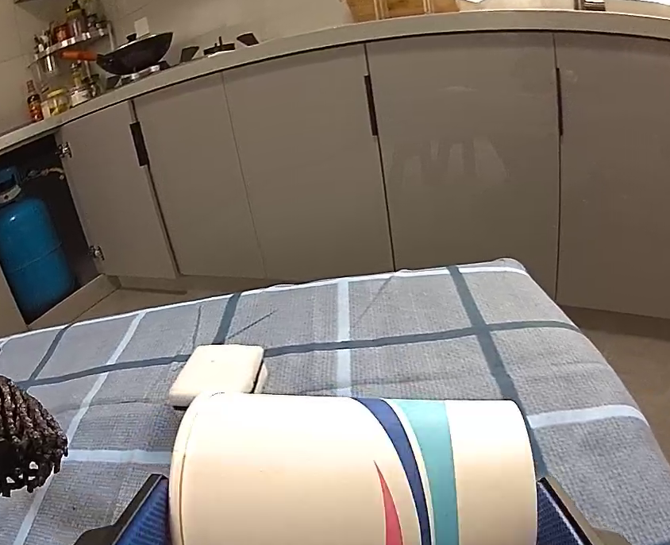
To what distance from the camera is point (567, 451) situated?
0.781 ft

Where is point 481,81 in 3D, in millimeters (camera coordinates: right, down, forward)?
(311, -426, 984)

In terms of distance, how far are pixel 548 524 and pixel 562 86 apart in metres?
1.026

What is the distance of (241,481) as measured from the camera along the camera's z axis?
100mm

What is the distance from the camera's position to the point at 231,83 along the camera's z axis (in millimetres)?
1260

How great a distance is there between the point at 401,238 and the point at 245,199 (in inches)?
18.82

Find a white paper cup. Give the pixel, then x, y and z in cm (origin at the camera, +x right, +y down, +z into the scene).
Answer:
(350,506), at (0.3, 5.0, 9.8)

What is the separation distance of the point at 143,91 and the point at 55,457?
1.470m

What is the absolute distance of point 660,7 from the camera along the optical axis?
1.094 meters

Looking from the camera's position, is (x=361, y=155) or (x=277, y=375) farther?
(x=361, y=155)

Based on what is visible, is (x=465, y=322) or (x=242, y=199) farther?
(x=242, y=199)

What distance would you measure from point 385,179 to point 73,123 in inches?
47.37

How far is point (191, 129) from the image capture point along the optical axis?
1.384 metres

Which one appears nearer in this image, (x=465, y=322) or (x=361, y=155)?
(x=465, y=322)

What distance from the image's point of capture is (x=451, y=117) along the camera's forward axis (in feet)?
3.455

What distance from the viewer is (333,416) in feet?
0.376

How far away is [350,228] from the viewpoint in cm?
130.7

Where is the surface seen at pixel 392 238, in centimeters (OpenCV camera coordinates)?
(14.7, -8.8, 126.3)
